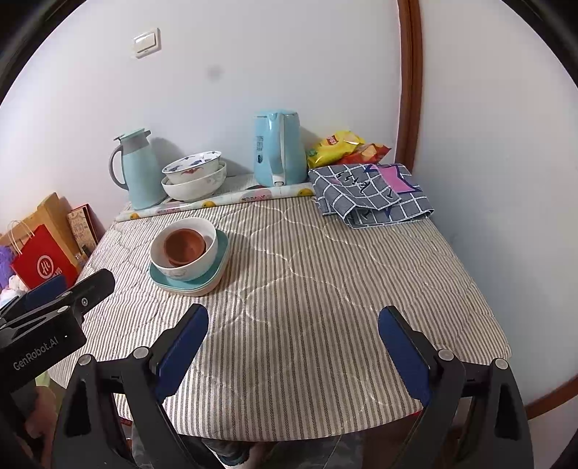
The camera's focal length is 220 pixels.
**Question:** Distance of the teal flask at (x=138, y=170) from the lens? (in cm)
**Answer:** 52.0 centimeters

**Question:** How far is the striped cloth at (x=326, y=288) away from the folded checked cloth at (x=373, y=194)? (in cm)
**Answer:** 26.9 centimeters

**Question:** I'd like to know which is nearer the camera: the striped cloth at (x=326, y=288) or the folded checked cloth at (x=373, y=194).
**Answer:** the striped cloth

**Question:** Report the depth difference of the surface at (x=475, y=186) with respect to the surface at (x=309, y=289). (in cm)
**Answer:** 5.9 centimeters

**Question:** Which one is closer up, the white patterned bowl at (x=209, y=252) or the surface at (x=362, y=223)?
**Answer:** the white patterned bowl at (x=209, y=252)

**Question:** Estimate depth: the blue kettle at (x=278, y=149). (in cm)
**Answer:** 47.1 centimeters

**Question:** At what distance from the camera does the surface at (x=410, y=176) appear? (in cm)
**Answer:** 50.7 centimeters

**Question:** Of the surface at (x=451, y=282) and the surface at (x=379, y=410), which one is farther from the camera?
**Answer:** the surface at (x=451, y=282)

